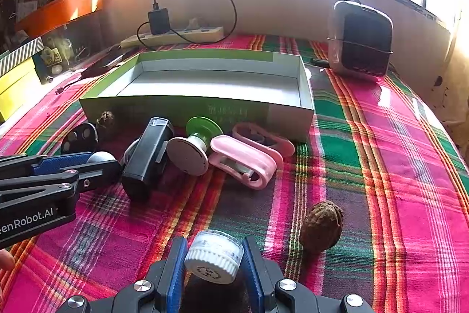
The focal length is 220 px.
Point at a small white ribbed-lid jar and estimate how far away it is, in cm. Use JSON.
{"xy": [214, 255], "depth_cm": 9.8}
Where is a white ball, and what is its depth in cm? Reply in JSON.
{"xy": [99, 156], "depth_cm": 15.6}
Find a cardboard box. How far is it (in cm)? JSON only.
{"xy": [226, 85], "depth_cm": 25.8}
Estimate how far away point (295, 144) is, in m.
0.182
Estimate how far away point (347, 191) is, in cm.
14.8
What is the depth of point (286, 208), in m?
0.145
